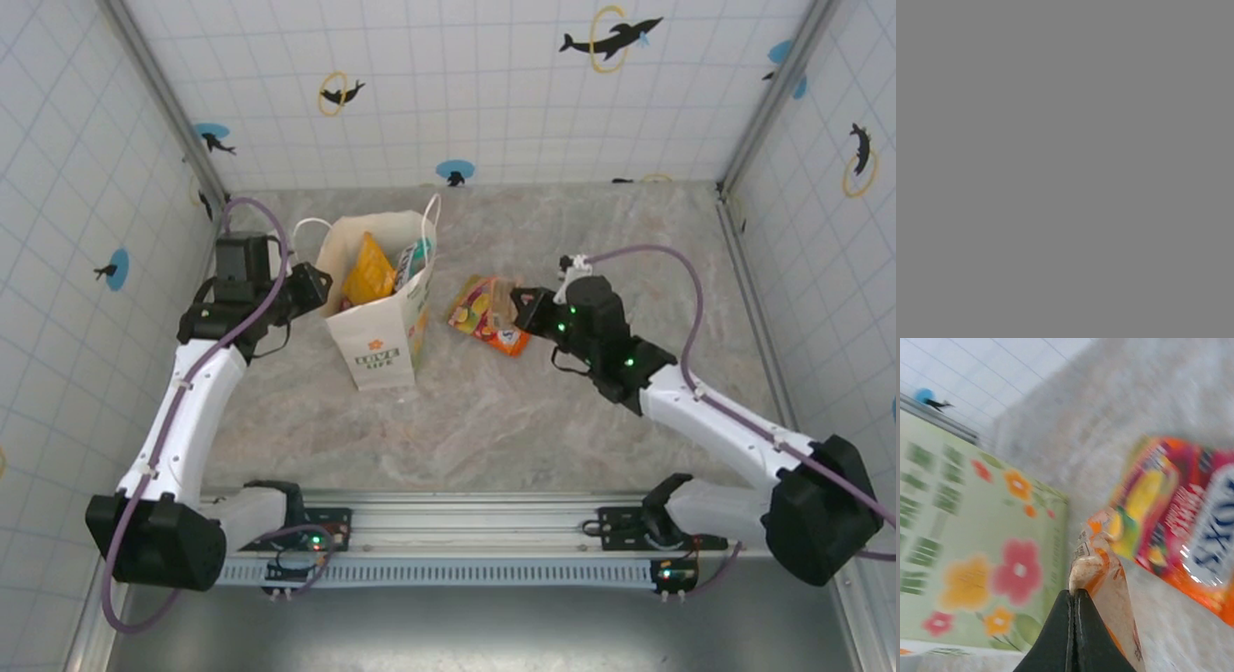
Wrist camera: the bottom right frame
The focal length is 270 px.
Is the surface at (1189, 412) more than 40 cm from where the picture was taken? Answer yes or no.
No.
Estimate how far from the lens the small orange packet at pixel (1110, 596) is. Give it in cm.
Roughly 11.3 cm from the viewpoint.
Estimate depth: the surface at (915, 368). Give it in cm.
Somewhere near 62.9 cm.
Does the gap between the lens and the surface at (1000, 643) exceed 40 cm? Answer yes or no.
No.
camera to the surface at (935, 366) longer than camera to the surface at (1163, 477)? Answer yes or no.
Yes.
